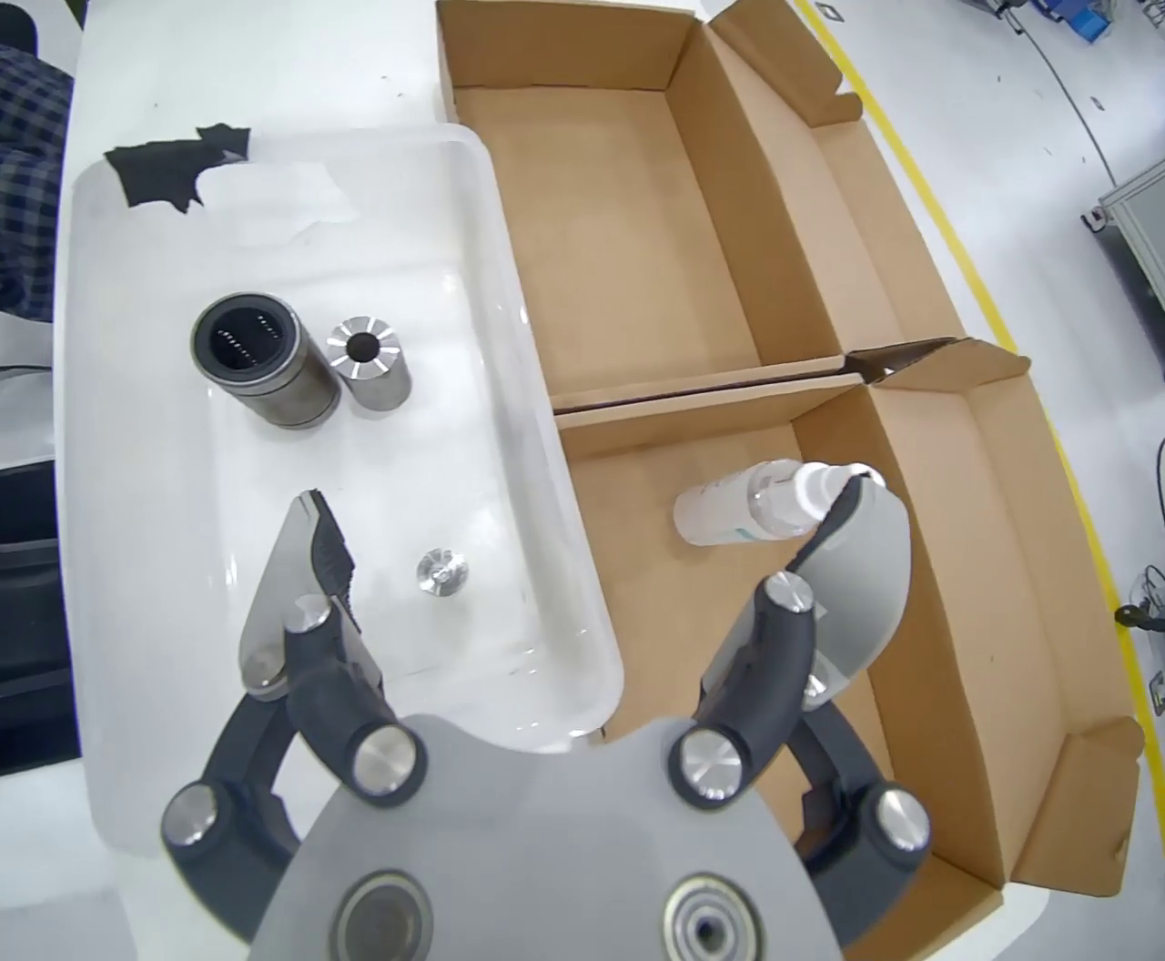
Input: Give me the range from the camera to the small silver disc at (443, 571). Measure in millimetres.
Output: 221 mm
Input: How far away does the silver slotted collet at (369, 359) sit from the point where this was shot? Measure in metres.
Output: 0.244 m
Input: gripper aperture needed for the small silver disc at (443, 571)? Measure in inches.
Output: 1.0 in
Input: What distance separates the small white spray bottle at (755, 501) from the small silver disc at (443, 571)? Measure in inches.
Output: 6.3 in
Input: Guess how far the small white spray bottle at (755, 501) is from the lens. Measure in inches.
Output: 8.2 in
